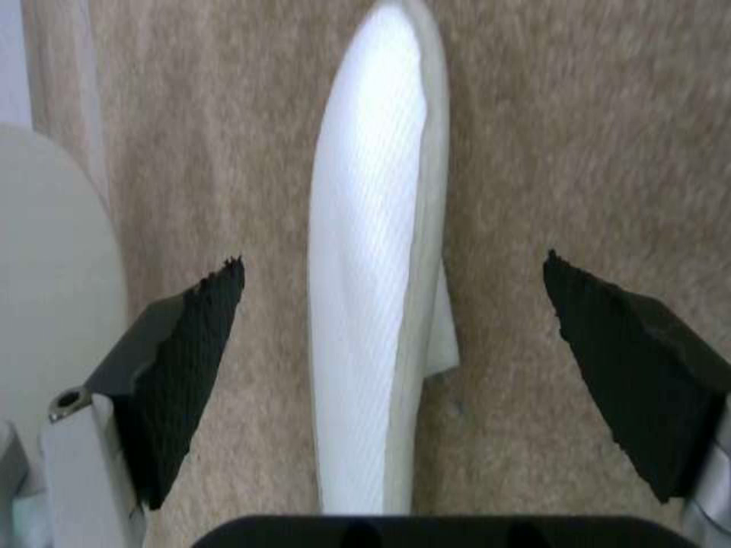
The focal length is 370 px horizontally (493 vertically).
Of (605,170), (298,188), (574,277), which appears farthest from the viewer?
(298,188)

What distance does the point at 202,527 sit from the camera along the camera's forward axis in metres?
0.326

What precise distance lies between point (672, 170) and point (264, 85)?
0.716 feet

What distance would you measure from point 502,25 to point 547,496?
14.5cm

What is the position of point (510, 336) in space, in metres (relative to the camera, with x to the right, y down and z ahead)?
(0.060, 0.019, 0.154)

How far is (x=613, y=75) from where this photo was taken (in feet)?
0.429

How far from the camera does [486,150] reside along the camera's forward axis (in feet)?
0.529

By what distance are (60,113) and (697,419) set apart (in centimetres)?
67.8

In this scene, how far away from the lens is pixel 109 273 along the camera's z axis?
296 mm

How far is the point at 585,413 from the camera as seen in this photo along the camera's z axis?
5.52 inches

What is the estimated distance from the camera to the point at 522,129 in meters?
0.151

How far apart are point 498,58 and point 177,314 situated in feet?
0.469

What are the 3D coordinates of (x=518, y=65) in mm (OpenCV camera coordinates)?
(62, -65, 151)

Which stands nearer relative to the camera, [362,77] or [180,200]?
[362,77]

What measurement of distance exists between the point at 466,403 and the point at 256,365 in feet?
0.508

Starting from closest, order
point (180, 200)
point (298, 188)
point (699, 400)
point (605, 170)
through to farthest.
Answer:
point (699, 400) < point (605, 170) < point (298, 188) < point (180, 200)

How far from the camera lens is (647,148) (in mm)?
126

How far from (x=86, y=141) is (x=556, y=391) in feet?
1.764

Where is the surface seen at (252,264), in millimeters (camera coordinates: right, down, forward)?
(-80, -6, 261)

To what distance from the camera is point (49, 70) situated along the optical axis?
0.537 metres

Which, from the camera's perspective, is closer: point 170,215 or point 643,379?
point 643,379

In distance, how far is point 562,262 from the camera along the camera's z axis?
11.4 centimetres

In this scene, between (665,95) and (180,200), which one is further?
(180,200)
